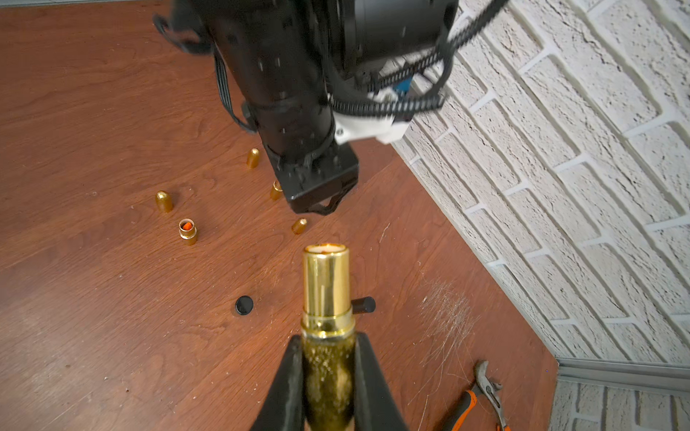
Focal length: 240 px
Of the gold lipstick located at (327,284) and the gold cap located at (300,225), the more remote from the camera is the gold cap.
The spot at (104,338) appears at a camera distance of 266 millimeters.
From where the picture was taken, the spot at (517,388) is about 523 millimeters away.
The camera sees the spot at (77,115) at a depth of 321 millimeters.
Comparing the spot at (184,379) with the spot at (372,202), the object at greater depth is the spot at (372,202).
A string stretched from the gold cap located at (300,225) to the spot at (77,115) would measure 345 millimeters.
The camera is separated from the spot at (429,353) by 457 millimeters.
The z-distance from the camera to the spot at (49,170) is 289 millimeters.
